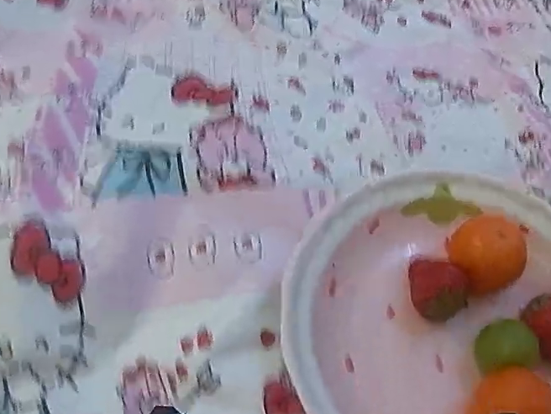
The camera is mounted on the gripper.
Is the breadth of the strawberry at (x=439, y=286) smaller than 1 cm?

Nope.

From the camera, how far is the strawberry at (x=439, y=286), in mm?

256 mm.

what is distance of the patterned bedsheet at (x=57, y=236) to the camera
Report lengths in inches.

9 in.

